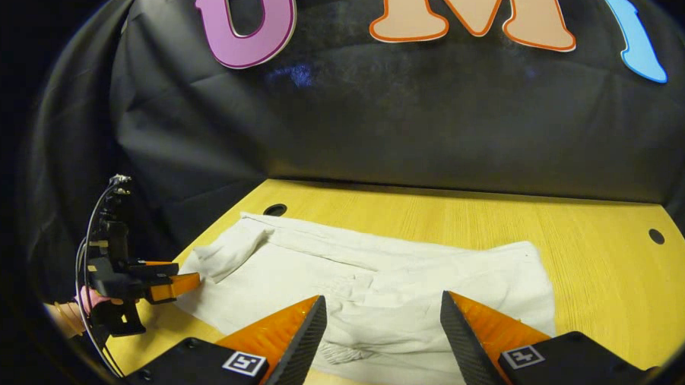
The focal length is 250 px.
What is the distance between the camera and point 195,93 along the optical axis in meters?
0.536

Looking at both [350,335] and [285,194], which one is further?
[285,194]

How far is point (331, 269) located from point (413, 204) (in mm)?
235

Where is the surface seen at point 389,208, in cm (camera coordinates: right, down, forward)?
(9.6, 3.7, 48.8)

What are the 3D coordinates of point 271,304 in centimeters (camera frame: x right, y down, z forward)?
(-10.9, 18.0, 30.6)

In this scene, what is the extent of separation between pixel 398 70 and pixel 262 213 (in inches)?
17.86

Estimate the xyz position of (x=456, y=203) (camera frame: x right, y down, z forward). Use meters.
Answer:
(0.232, 0.024, 0.455)

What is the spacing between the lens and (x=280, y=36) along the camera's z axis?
1.199 ft

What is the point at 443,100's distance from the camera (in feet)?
1.190

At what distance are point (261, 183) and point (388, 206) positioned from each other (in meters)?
0.395

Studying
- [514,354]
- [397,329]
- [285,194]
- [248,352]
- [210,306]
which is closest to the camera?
[514,354]

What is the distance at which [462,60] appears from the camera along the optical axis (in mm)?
301

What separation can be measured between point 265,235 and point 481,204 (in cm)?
43.6

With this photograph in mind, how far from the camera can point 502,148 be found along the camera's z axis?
0.370 metres

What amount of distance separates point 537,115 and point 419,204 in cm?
31.3

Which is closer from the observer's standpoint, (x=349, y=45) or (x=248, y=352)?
(x=248, y=352)

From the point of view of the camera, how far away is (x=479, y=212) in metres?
0.412

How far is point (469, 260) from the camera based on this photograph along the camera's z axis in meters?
0.265

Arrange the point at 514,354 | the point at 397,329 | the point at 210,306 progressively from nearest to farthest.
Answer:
the point at 514,354, the point at 397,329, the point at 210,306

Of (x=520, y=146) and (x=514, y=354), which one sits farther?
(x=520, y=146)

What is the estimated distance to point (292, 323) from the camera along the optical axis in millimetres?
110

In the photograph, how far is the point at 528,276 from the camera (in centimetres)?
20.4

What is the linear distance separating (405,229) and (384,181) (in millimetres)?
154
